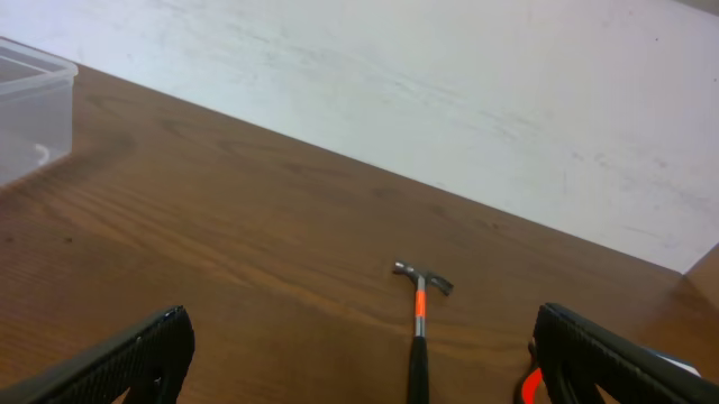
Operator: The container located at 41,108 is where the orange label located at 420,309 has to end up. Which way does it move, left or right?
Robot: left
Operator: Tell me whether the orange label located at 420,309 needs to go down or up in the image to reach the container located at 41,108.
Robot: up
